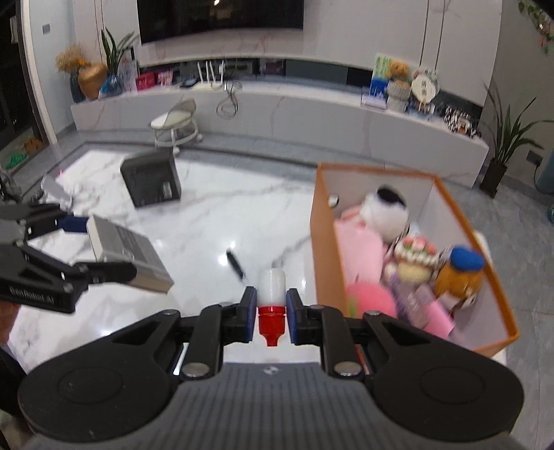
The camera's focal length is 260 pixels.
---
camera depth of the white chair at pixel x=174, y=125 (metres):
1.36
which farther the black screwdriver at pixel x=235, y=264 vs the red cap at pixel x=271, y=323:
black screwdriver
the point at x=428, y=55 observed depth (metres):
1.04
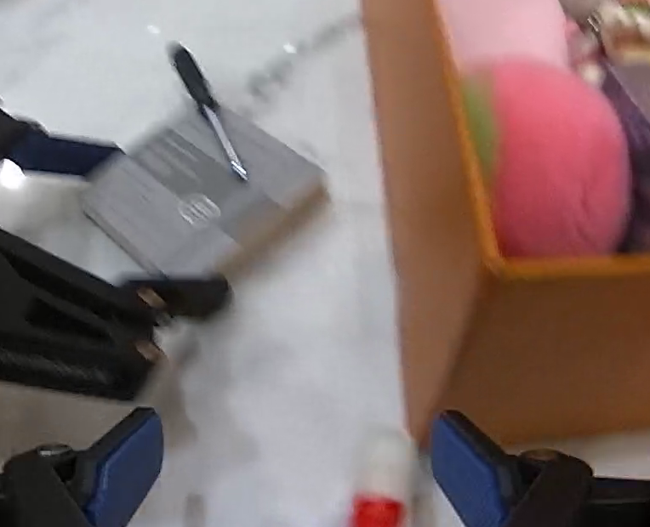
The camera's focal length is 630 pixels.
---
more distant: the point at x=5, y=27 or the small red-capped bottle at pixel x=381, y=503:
point at x=5, y=27
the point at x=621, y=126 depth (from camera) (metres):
0.19
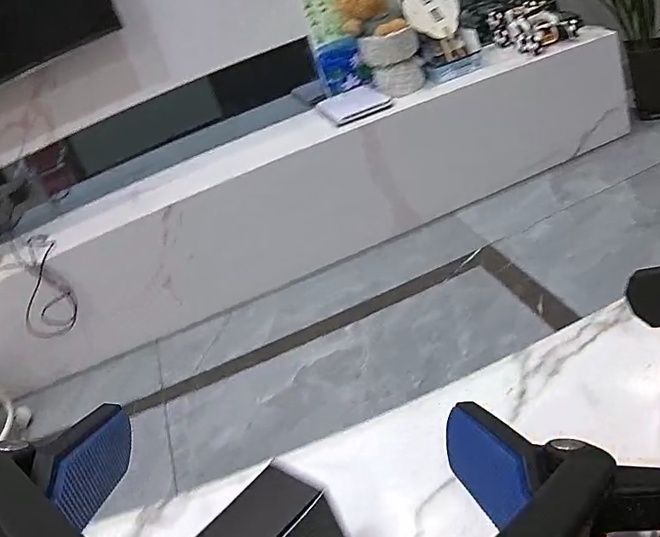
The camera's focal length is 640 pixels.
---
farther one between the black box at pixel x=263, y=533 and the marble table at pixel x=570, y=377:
marble table
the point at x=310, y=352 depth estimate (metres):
1.29
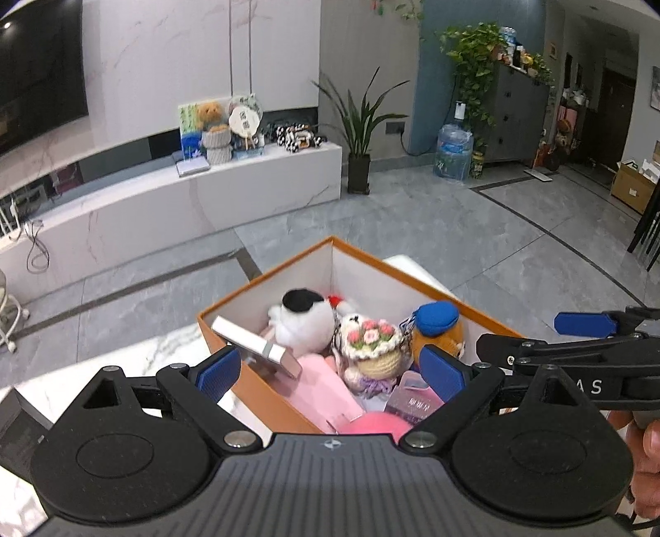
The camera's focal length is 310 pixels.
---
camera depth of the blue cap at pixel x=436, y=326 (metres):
0.29
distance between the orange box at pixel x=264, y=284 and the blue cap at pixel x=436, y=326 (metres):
0.20
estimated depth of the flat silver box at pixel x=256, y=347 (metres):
0.27
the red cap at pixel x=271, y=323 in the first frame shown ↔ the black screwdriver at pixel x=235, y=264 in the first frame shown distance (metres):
0.25
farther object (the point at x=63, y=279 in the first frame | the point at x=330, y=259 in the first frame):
point at x=330, y=259 in the first frame
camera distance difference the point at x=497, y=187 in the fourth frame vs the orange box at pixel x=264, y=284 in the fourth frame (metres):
1.67
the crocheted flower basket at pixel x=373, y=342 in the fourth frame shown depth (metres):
0.32
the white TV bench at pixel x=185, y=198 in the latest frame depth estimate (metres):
1.22
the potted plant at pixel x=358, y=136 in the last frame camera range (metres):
1.59
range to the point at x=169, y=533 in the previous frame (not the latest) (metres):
0.46
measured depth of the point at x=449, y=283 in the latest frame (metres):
1.16
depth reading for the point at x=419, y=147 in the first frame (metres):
1.25
